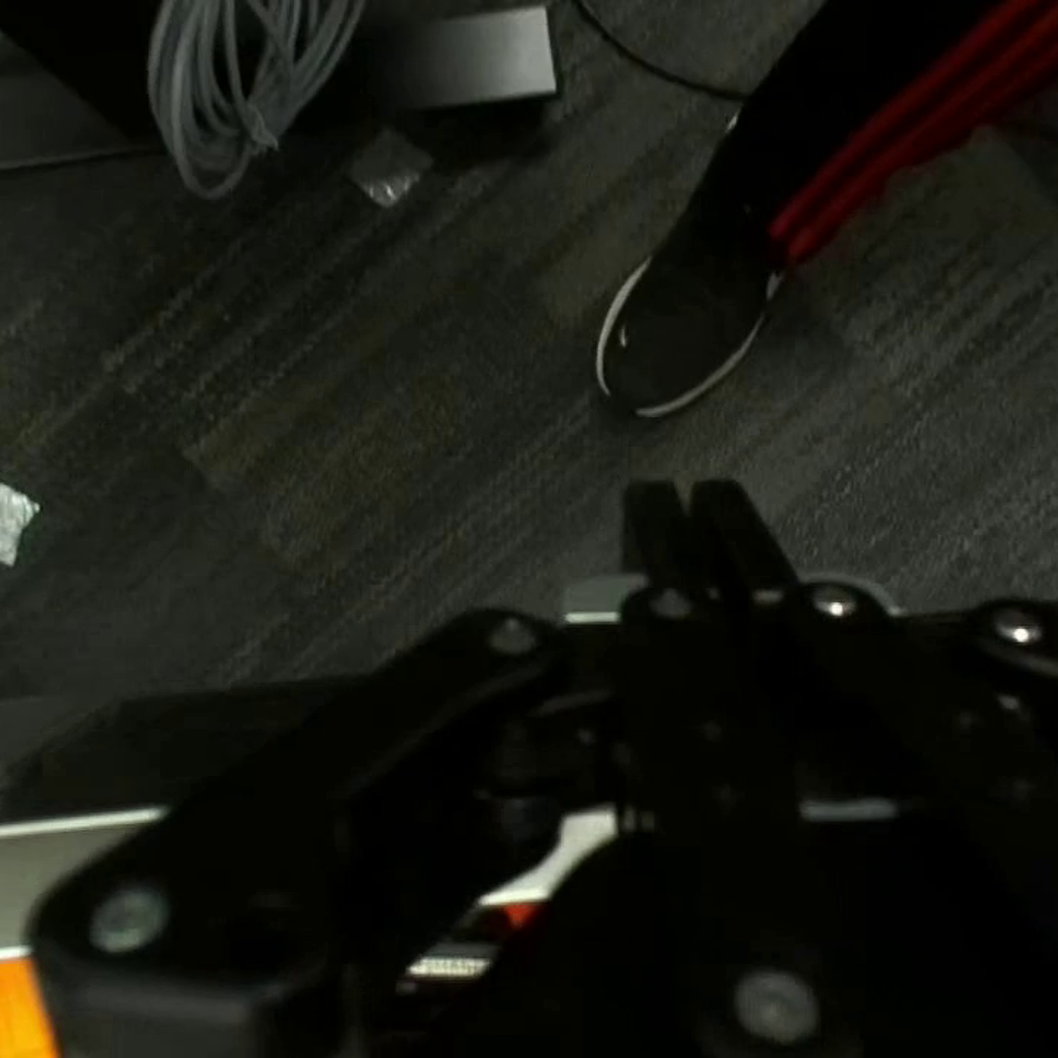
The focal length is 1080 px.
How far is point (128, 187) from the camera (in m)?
1.003
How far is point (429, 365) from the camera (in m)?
1.011
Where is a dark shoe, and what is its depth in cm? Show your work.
Pixel: (684, 321)
Opposite edges: (631, 276), (737, 362)
Span in the image = √((737 − 631)² + (362 − 276)²) = 136 px
Physical span ≈ 12.6 cm
Depth = focal length × physical span / span in the image = 1080 × 12.6 / 136 = 100.1 cm
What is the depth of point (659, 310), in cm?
98.9
